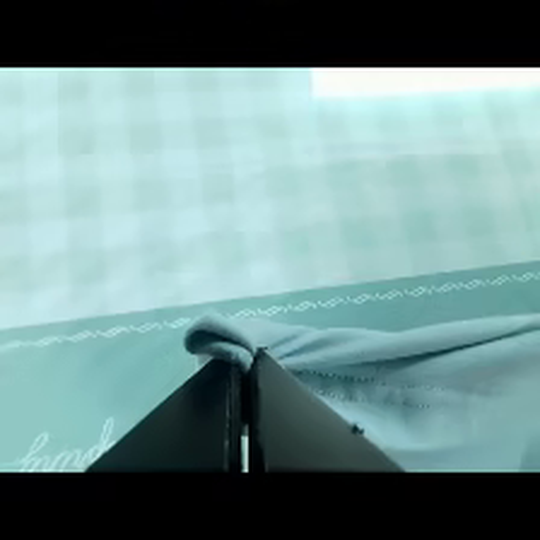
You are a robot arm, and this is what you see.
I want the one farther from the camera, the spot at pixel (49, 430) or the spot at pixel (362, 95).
the spot at pixel (362, 95)
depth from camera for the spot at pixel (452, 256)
approx. 68.7 cm
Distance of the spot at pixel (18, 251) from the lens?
approx. 63.2 cm
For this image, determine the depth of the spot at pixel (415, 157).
approx. 72.8 cm
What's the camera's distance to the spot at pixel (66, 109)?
approx. 69.5 cm
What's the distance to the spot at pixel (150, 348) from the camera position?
approx. 61.2 cm
